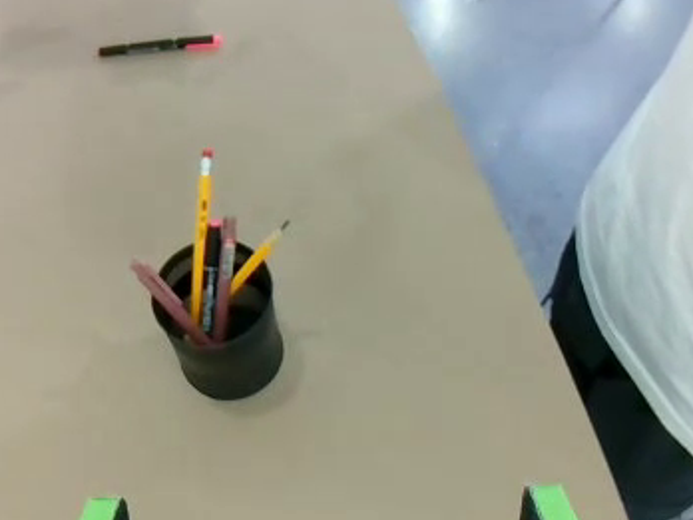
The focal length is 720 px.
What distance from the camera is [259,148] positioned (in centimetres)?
66.8

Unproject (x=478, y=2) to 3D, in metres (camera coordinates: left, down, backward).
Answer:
(-0.432, -0.835, -2.229)

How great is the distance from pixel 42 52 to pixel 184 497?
531 millimetres

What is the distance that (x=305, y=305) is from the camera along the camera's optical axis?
0.581 m

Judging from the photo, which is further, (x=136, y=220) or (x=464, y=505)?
(x=136, y=220)

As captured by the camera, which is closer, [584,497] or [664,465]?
[584,497]

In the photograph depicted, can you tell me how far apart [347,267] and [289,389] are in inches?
4.58

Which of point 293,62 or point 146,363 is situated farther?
point 293,62

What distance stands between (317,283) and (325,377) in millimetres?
83

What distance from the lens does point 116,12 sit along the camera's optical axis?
30.73 inches

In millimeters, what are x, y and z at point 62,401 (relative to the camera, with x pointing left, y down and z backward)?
(224, 110, -535)

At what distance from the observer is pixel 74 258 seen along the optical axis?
1.989ft

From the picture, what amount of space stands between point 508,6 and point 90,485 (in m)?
2.112

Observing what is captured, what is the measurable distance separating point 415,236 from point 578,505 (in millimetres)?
259

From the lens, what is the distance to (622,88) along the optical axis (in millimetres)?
2036

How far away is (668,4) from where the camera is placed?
2271 mm

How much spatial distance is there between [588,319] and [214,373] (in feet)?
1.436

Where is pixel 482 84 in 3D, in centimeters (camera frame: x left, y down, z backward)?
(-39.5, -50.7, -202.9)

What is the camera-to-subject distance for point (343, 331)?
56.8 cm

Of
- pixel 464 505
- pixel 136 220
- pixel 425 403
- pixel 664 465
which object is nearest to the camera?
pixel 464 505

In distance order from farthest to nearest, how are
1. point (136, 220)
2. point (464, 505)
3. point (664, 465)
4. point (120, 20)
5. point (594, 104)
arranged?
point (594, 104)
point (120, 20)
point (664, 465)
point (136, 220)
point (464, 505)

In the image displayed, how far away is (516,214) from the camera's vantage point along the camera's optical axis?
178.5cm

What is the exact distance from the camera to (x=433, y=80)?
2.345 ft
